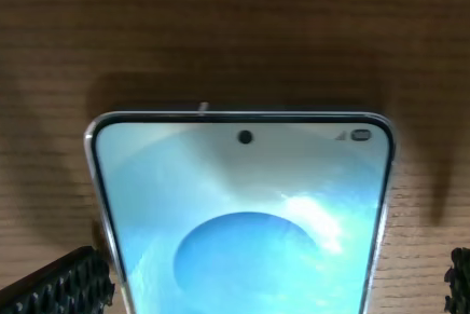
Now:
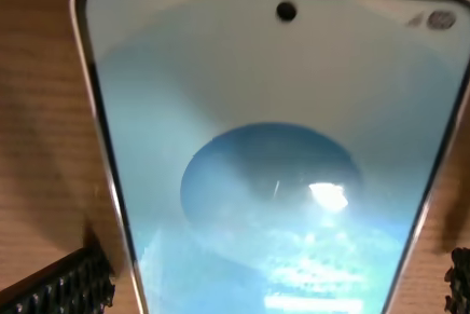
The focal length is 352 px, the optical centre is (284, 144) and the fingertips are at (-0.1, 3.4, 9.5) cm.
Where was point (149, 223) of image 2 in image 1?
[148, 291]
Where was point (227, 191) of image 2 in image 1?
[213, 265]
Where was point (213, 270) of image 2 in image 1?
out of view
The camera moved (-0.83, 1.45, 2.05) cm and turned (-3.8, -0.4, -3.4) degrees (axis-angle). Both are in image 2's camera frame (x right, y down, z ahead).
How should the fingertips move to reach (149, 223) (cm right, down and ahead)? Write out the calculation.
Same point in image 1: (148, 291)
Lens distortion: small
Corrected for the turn = (148, 291) rotated by (3.8, 0.4, 3.4) degrees = (146, 256)
Parallax in y = 256 − 223 = 33 px
Pixels from centre = 256 − 144 = 112 px
Depth = (focal length × move down − pixels from centre × move ahead) ÷ parallax = (352 × 1.45 − 112 × 2.05) ÷ 33 = (510.4 − 229.6) ÷ 33 = 280.8 ÷ 33 = 8.5 cm
Right of the camera = (x − centre x) × depth ÷ focal length = (149 − 284) × 8.5 ÷ 352 = -3.3 cm
Down from the camera = (y − centre y) × depth ÷ focal length = (223 − 144) × 8.5 ÷ 352 = 1.9 cm
From the fingertips = (right, down, depth) − fingertips = (-3.3, 1.9, 8.5) − (-0.1, 3.4, 9.5) = (-3.2, -1.5, -1.0) cm
Between the fingers? maybe
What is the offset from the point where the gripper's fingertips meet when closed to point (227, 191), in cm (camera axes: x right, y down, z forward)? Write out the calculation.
Same point in image 1: (213, 265)
Lens distortion: small
Corrected for the turn = (213, 265) rotated by (3.8, 0.4, 3.4) degrees = (211, 235)
Parallax in y = 235 − 191 = 44 px
Pixels from centre = 235 − 144 = 91 px
Depth = (focal length × move down − pixels from centre × move ahead) ÷ parallax = (352 × 1.45 − 91 × 2.05) ÷ 44 = (510.4 − 186.55) ÷ 44 = 323.85 ÷ 44 = 7.4 cm
Right of the camera = (x − centre x) × depth ÷ focal length = (227 − 284) × 7.4 ÷ 352 = -1.2 cm
Down from the camera = (y − centre y) × depth ÷ focal length = (191 − 144) × 7.4 ÷ 352 = 1.0 cm
From the fingertips = (right, down, depth) − fingertips = (-1.2, 1.0, 7.4) − (-0.1, 3.4, 9.5) = (-1.1, -2.4, -2.1) cm
Between the fingers? no
